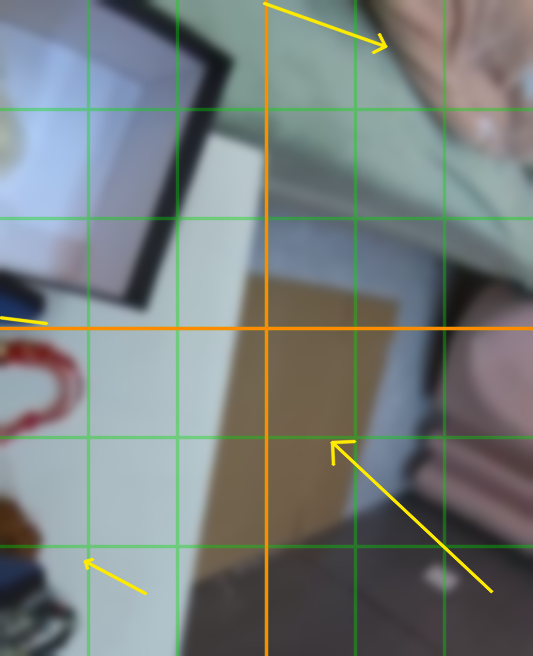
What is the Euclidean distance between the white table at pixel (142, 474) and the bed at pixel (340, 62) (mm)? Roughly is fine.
298
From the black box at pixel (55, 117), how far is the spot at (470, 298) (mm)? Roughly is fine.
1658
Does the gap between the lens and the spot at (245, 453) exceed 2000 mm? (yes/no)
no
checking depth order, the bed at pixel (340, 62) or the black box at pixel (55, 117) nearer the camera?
black box
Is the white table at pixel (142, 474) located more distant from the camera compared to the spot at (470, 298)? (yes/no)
no
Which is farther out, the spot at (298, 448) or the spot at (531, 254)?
spot at (298, 448)
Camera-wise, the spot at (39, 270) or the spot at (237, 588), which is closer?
spot at (39, 270)
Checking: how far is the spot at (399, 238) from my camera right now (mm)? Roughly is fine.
891
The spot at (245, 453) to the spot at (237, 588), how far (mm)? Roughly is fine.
327
